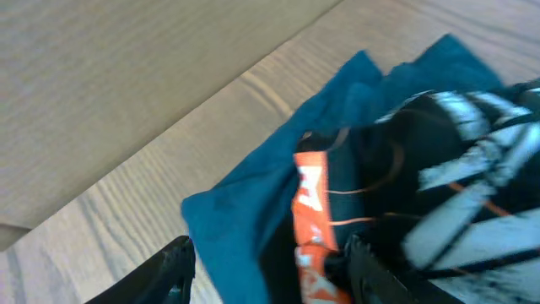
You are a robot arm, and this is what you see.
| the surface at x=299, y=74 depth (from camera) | 282 millimetres |
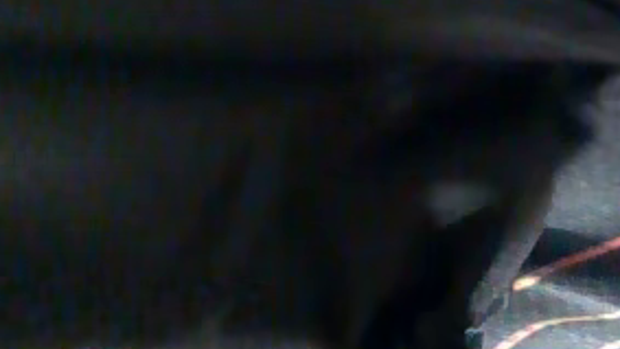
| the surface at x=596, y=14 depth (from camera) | 79 millimetres |
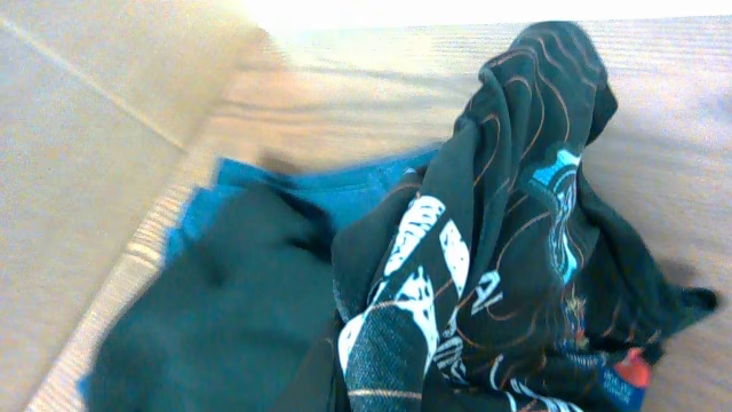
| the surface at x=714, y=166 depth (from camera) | 250 millimetres |
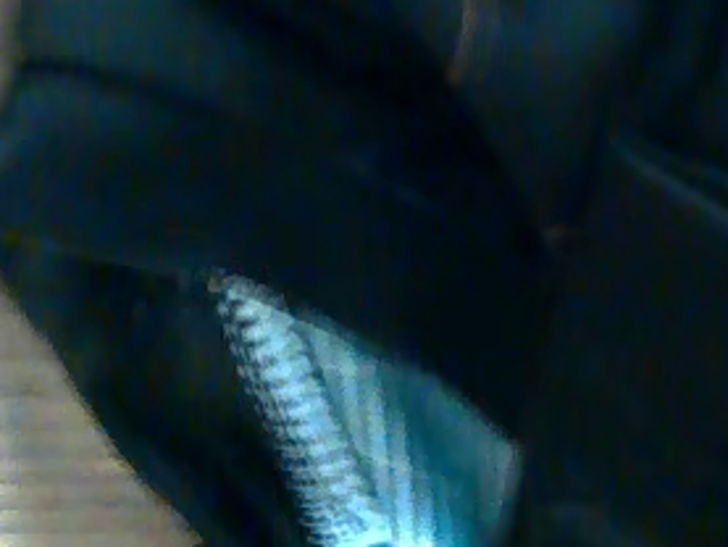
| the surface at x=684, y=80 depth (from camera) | 78 millimetres |
